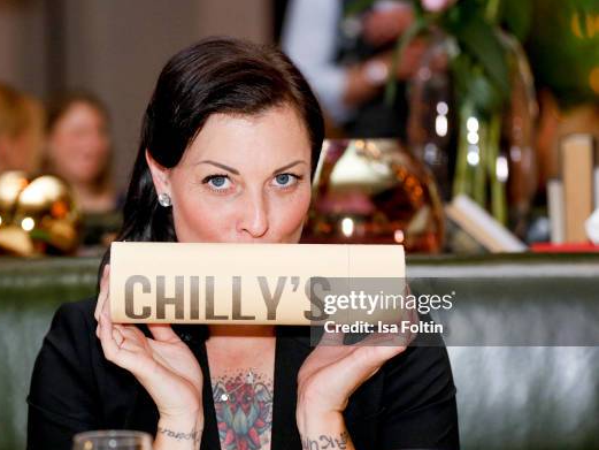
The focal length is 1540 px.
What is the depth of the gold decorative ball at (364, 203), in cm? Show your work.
Edges: (309, 212), (443, 212)
True size ≈ 20.7 cm
Size in pixels = 443 − 309 = 134 px
Distance = focal length × true size / size in pixels = 1540 × 20.7 / 134 = 237.9 cm
